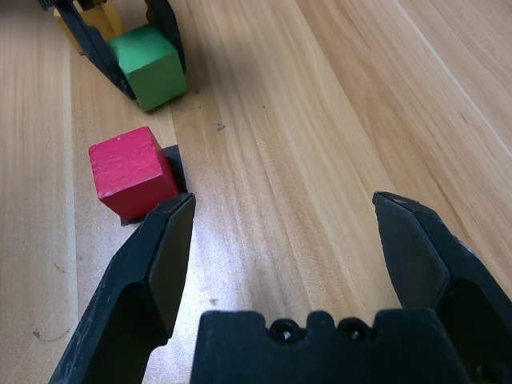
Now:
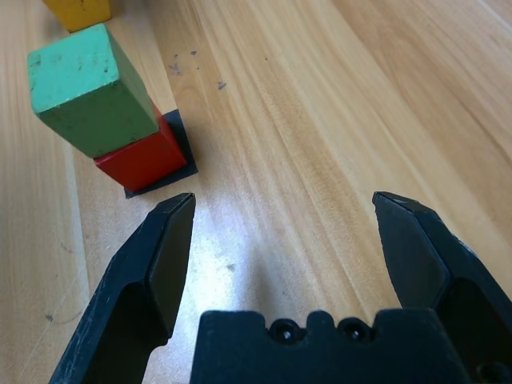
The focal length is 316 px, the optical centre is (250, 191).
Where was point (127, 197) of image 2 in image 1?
[122, 224]
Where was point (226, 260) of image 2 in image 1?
[209, 295]
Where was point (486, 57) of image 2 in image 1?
[455, 132]
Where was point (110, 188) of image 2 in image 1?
[107, 214]
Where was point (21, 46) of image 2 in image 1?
[32, 62]
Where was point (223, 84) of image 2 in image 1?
[222, 126]
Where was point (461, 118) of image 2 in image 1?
[428, 185]
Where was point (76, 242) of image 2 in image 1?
[69, 262]
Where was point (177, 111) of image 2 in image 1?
[176, 147]
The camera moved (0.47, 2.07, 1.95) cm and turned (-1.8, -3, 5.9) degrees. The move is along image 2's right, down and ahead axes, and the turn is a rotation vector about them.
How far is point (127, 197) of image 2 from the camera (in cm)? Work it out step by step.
Match in image 1: (122, 224)
Lens distortion: small
With the camera's turn undone = (122, 224) rotated by (1.8, 3, -5.9) degrees = (145, 225)
Parallax in y = 225 − 197 = 28 px
Pixels from centre = 225 − 191 = 34 px
Depth = (focal length × move down − pixels from centre × move ahead) ÷ parallax = (316 × 2.07 − 34 × 1.95) ÷ 28 = (654.12 − 66.3) ÷ 28 = 587.82 ÷ 28 = 21.0 cm
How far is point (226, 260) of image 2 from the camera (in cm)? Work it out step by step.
Match in image 1: (209, 295)
Lens distortion: small
With the camera's turn undone = (209, 295) rotated by (1.8, 3, -5.9) degrees = (236, 286)
Parallax in y = 286 − 260 = 26 px
Pixels from centre = 286 − 191 = 95 px
Depth = (focal length × move down − pixels from centre × move ahead) ÷ parallax = (316 × 2.07 − 95 × 1.95) ÷ 26 = (654.12 − 185.25) ÷ 26 = 468.87 ÷ 26 = 18.0 cm
